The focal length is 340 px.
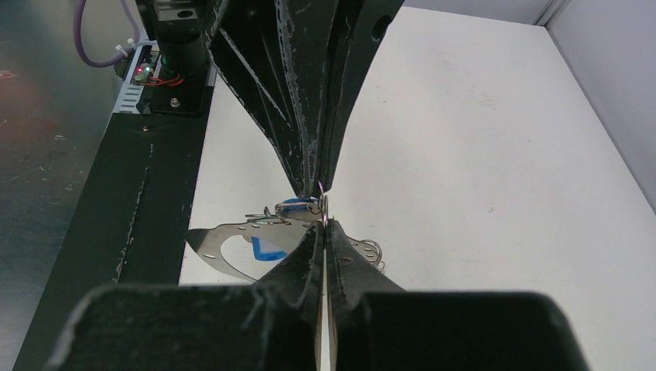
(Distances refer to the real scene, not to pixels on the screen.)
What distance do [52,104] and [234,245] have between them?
330 millimetres

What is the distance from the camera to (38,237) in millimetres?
360

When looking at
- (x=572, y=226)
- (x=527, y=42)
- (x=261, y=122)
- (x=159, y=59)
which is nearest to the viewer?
(x=261, y=122)

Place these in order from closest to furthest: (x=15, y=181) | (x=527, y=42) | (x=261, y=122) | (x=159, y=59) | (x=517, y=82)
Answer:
(x=261, y=122) → (x=15, y=181) → (x=159, y=59) → (x=517, y=82) → (x=527, y=42)

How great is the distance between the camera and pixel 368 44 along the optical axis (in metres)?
0.116

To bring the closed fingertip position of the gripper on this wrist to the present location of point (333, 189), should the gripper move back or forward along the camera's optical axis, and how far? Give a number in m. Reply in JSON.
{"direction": "forward", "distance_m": 0.300}

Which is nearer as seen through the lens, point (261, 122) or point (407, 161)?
point (261, 122)

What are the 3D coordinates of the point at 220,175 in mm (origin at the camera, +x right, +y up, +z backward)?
(-141, 16, -433)

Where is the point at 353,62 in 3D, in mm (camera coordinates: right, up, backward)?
(9, 44, -117)

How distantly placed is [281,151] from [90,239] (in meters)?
0.334

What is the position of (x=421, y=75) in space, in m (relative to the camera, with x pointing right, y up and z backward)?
(0.169, 0.206, -0.606)

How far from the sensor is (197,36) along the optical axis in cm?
47.0

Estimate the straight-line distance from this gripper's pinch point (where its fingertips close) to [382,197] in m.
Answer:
0.316

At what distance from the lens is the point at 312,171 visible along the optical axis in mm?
142

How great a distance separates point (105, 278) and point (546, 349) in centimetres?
41.8

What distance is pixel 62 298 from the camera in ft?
1.099

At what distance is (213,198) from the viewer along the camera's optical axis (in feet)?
1.362

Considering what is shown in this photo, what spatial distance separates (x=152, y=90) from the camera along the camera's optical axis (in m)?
0.485

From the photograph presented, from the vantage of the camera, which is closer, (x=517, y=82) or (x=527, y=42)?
(x=517, y=82)

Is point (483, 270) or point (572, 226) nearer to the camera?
point (483, 270)

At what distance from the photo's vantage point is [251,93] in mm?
148

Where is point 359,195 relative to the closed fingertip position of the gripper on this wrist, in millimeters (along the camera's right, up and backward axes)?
(43, 9, -303)

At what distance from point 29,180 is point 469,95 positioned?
2.175ft

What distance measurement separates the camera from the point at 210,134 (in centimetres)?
46.4

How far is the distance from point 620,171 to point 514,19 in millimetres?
482

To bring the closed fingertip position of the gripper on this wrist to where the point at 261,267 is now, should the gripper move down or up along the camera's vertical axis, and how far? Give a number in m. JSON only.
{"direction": "down", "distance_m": 0.068}

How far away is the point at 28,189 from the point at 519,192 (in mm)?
648
